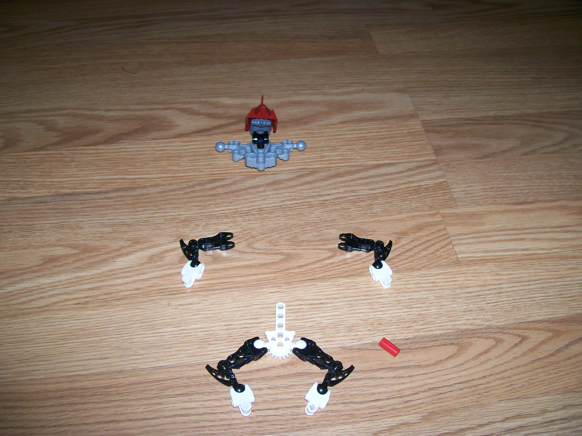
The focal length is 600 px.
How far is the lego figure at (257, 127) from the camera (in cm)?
63.8
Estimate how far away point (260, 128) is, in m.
0.62
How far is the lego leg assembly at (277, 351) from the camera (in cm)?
47.0
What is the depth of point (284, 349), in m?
0.46
